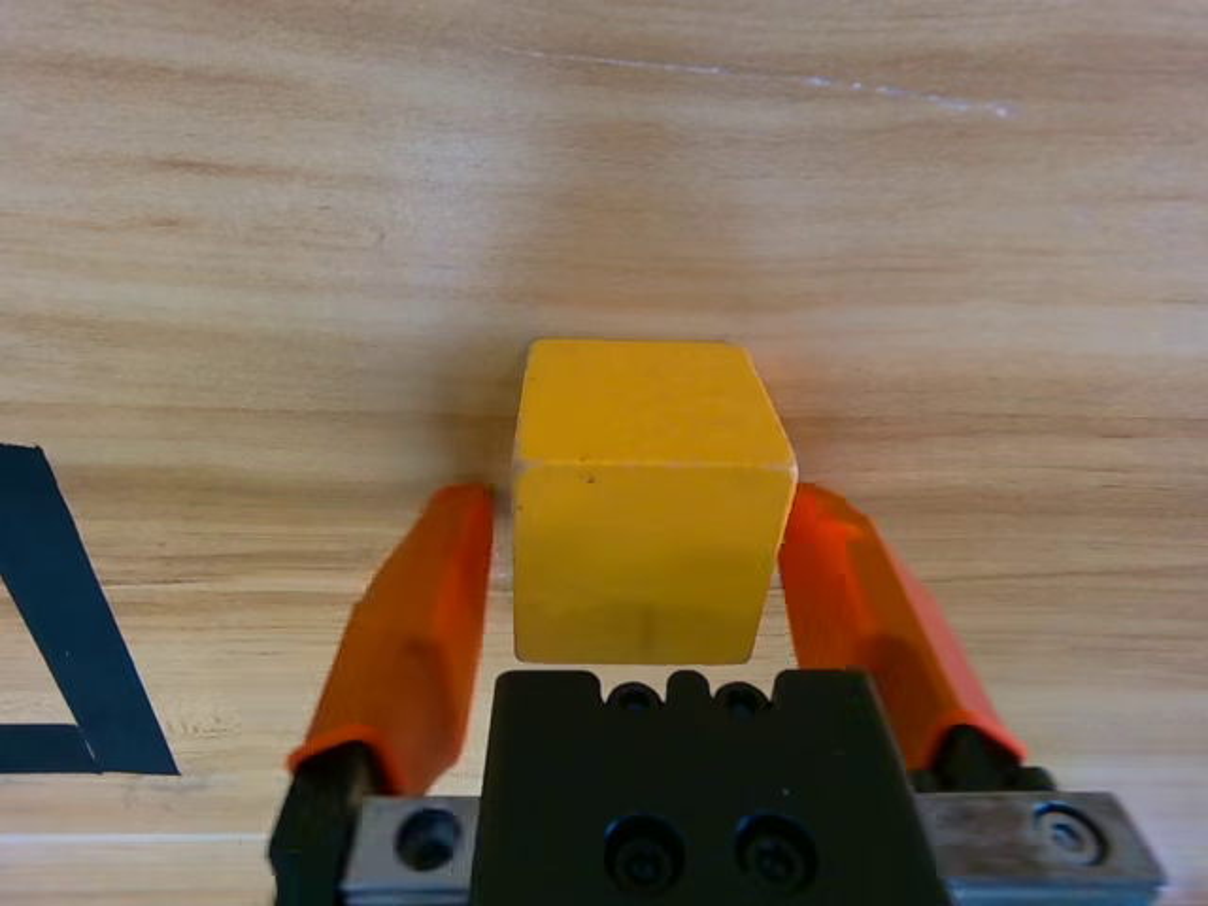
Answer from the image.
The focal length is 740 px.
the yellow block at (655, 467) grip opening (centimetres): 4
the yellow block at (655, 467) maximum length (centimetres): 5
